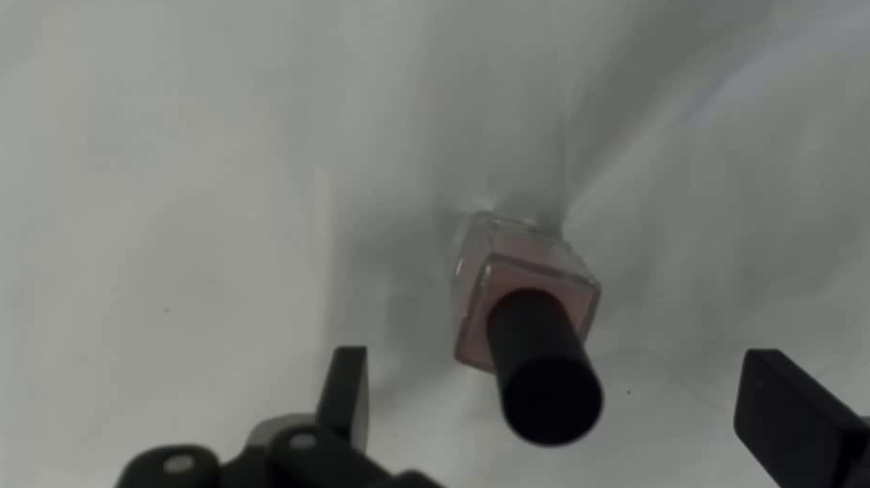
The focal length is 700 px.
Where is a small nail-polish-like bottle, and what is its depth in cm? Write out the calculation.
Location: (524, 291)
Edge pixels: (455, 329), (589, 327)
Size in pixels = √((589 − 455)² + (329 − 327)²) = 134 px
Physical size ≈ 3.0 cm
Depth = focal length × physical size / size in pixels = 700 × 3.0 / 134 = 15.7 cm
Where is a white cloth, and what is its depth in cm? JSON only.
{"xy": [170, 130], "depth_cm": 18.2}
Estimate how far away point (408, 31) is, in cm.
17.6
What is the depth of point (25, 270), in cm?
19.3
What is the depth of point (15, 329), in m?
0.199
